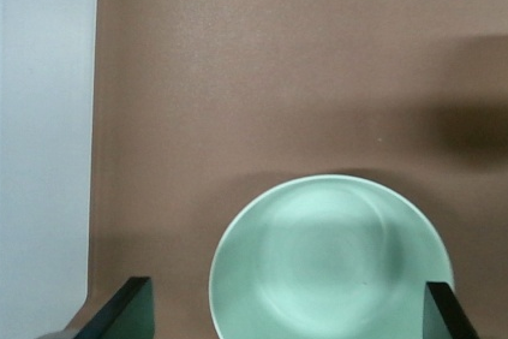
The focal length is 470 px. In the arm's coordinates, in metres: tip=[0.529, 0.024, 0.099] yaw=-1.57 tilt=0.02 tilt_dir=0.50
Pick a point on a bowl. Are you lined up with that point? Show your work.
Bowl: pixel (321, 269)
Where the gripper would land: (302, 229)
Offset right in the image ≈ 0.011 m
Offset up in the image ≈ -0.024 m
Image right, in the arm's axes = (cos(yaw), sin(yaw)) = (cos(-1.57), sin(-1.57)) = (0.001, -1.000)
Image up, in the arm's axes = (-sin(yaw), cos(yaw)) = (1.000, 0.001)
Move = offset right * image right + offset up * image up = 0.011 * (0.001, -1.000) + (-0.024) * (1.000, 0.001) = (-0.024, -0.011) m
Goal = tip + move = (0.529, 0.024) + (-0.024, -0.011) = (0.505, 0.013) m
Distance to move = sqrt((-0.024)^2 + (-0.011)^2) = 0.026 m
Lined up (within 0.02 m)? 0.026 >= 0.02, so no
